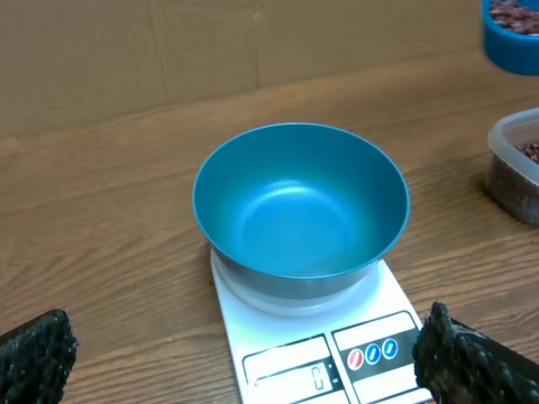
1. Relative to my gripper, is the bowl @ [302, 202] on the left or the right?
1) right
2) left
1
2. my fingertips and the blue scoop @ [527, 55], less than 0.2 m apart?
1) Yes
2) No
2
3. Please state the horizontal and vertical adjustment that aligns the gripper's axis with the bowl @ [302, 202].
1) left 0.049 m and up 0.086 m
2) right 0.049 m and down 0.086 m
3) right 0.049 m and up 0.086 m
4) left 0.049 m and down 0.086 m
2
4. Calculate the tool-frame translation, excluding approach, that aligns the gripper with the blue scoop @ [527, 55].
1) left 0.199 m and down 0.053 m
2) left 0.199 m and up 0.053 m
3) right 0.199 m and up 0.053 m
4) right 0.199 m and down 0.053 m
3
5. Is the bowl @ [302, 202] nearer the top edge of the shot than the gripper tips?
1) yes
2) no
1
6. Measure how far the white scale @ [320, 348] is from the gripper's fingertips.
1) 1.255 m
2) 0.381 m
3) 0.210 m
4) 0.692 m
3
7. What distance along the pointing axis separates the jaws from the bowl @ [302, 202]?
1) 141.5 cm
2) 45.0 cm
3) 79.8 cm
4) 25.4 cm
4
